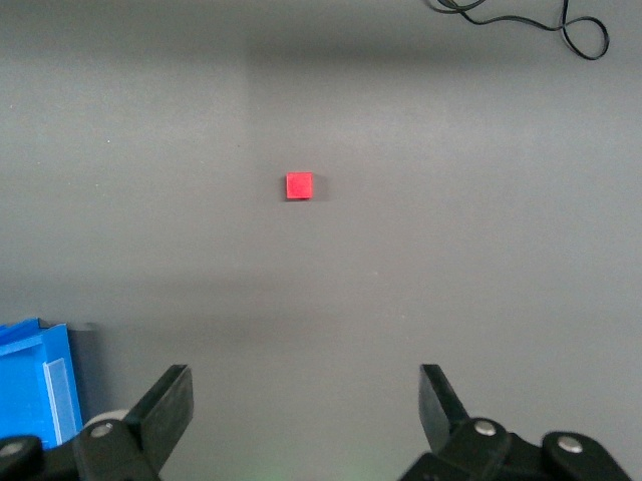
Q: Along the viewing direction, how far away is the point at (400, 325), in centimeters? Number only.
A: 63.9
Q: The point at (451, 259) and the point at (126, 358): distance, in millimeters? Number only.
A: 564
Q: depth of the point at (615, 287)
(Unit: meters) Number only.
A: 0.626
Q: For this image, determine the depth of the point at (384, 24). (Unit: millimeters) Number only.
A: 552
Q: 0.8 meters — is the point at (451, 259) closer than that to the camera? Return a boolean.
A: True
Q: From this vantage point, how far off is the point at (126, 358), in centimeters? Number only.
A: 65.1
